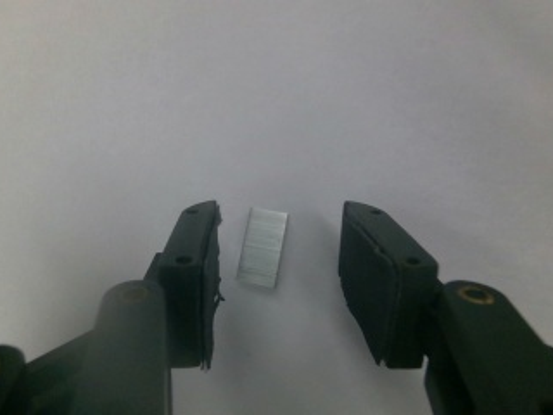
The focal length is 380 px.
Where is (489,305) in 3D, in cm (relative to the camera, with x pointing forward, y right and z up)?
(6.6, 3.6, -1.6)

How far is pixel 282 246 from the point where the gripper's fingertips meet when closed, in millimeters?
15

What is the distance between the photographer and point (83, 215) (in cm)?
13.4

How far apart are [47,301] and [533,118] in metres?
0.18

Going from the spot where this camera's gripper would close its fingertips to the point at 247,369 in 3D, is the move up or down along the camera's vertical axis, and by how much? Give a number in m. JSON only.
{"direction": "down", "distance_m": 0.046}

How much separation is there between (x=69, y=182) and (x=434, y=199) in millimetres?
131

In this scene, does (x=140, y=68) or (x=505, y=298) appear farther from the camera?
(x=140, y=68)

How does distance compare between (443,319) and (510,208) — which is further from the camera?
(510,208)

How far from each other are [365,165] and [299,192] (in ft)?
0.08

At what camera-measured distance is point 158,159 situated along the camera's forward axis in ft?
0.45

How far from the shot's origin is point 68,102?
5.63 inches

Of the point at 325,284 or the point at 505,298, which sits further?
the point at 325,284

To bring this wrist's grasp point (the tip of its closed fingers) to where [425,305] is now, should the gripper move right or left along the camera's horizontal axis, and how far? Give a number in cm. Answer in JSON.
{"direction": "right", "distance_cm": 2.8}

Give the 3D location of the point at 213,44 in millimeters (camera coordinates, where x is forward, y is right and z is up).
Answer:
(144, -25, 64)

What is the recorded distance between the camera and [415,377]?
11.9 cm

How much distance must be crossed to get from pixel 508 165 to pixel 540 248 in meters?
0.03

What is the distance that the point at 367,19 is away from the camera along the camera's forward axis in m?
0.14

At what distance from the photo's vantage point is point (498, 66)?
0.442 feet

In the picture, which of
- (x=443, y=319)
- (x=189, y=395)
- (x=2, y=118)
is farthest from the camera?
(x=2, y=118)

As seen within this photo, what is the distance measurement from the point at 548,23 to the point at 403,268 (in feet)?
0.40

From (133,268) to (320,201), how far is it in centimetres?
7.0

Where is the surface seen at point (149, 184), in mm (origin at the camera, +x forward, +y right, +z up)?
(135, -47, 9)

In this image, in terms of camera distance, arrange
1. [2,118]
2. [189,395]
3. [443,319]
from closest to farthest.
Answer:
[443,319] < [189,395] < [2,118]

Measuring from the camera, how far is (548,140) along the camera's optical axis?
0.13m

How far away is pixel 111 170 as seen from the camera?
13.7cm

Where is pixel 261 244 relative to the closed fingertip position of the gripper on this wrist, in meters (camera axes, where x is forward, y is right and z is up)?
(0.009, -0.005, -0.006)

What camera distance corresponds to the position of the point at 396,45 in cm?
13.9
